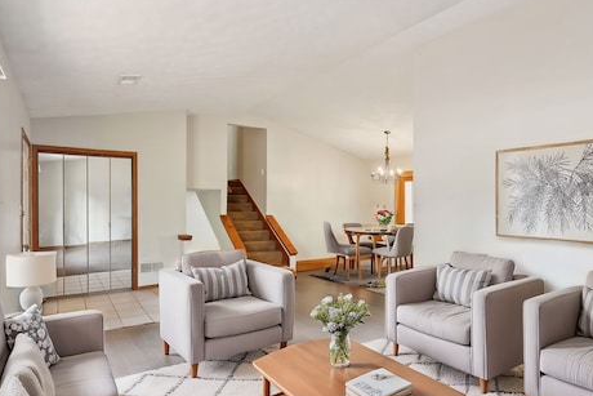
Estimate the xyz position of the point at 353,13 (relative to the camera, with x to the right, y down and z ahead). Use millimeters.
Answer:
(449, -1487, 3356)

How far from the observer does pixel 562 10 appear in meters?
3.40

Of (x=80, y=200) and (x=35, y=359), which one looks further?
(x=80, y=200)

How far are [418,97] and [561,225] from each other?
1.92 meters

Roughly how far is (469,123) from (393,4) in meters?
1.43

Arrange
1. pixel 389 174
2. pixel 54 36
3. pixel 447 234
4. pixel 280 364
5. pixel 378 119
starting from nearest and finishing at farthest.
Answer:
pixel 280 364 → pixel 54 36 → pixel 447 234 → pixel 378 119 → pixel 389 174

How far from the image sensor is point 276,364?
2.30 m

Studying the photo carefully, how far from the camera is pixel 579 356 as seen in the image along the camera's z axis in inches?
95.1

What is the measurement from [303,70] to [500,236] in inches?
108

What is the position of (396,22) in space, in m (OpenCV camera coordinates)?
(0.86, -1.54, 3.70)

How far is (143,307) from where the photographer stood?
4846 millimetres

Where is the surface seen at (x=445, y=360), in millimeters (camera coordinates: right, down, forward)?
(1081, 1198, 3062)

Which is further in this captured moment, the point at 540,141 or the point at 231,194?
the point at 231,194

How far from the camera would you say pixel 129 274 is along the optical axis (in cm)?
587

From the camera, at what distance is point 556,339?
2665 millimetres

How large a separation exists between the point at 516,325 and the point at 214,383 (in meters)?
2.19

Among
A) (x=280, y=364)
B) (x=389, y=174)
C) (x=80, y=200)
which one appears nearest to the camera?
(x=280, y=364)

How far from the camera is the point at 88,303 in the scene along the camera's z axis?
5.00m

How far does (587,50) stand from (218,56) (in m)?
2.98

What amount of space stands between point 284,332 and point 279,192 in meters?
4.68

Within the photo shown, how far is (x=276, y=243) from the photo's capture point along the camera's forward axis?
7372 millimetres

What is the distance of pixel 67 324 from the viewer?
230 centimetres
